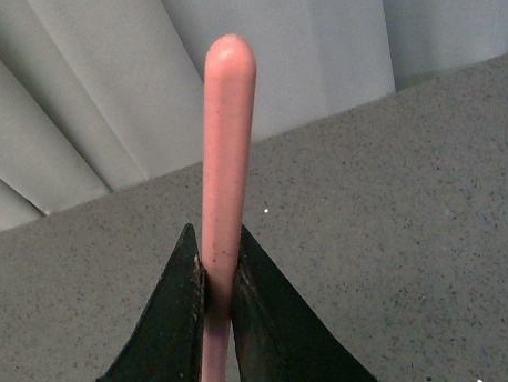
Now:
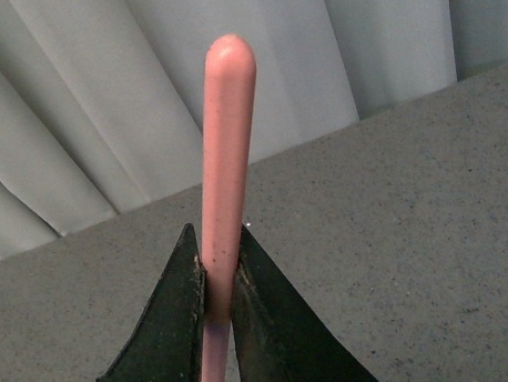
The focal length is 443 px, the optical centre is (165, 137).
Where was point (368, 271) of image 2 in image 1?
[417, 275]
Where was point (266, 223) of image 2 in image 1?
[288, 210]
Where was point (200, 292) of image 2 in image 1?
on the gripper
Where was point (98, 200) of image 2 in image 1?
[88, 176]
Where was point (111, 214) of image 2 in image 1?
[103, 192]
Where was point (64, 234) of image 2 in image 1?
[49, 213]
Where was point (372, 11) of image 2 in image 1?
out of view
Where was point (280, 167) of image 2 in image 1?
[302, 143]
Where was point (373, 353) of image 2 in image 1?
[429, 381]
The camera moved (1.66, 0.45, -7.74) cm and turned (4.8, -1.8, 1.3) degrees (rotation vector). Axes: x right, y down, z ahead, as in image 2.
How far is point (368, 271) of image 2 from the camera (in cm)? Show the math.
Match in image 1: (417, 275)
Lens distortion: small
Corrected for the turn = (417, 275) rotated by (-4.8, 1.8, -1.3) degrees = (447, 314)
Parallax in x = 447 − 368 = 79 px
Pixels from centre = 447 − 165 = 282 px
Depth = (focal length × move right − pixels from centre × move ahead) ÷ parallax = (443 × 1.66 − 282 × (-7.74)) ÷ 79 = (735.38 − (-2182.68)) ÷ 79 = 2918.06 ÷ 79 = 36.9 cm
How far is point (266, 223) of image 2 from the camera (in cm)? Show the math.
Match in image 1: (288, 210)
Lens distortion: small
Corrected for the turn = (288, 210) rotated by (-4.8, 1.8, -1.3) degrees = (308, 247)
Parallax in x = 308 − 266 = 42 px
Pixels from centre = 308 − 165 = 143 px
Depth = (focal length × move right − pixels from centre × move ahead) ÷ parallax = (443 × 1.66 − 143 × (-7.74)) ÷ 42 = (735.38 − (-1106.82)) ÷ 42 = 1842.2 ÷ 42 = 43.9 cm
